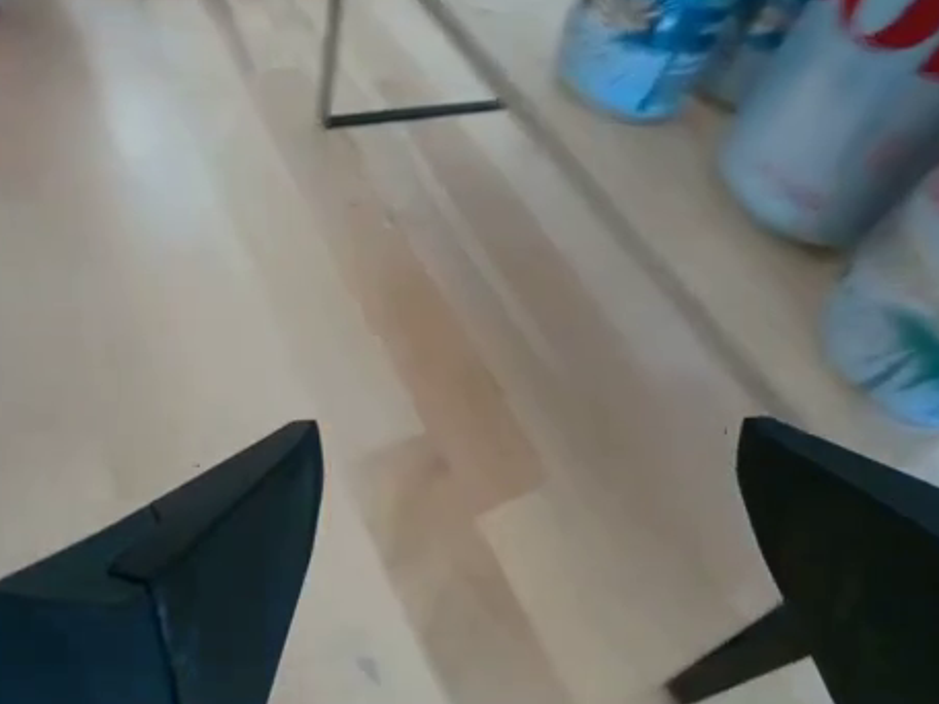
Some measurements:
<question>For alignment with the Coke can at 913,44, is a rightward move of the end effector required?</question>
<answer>yes</answer>
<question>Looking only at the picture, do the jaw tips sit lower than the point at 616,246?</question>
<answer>yes</answer>
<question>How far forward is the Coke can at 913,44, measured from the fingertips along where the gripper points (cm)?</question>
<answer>around 11.1 cm</answer>
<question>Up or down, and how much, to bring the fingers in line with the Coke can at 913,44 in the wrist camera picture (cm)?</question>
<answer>7.0 cm up</answer>
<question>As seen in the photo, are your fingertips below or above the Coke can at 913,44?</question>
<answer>below</answer>
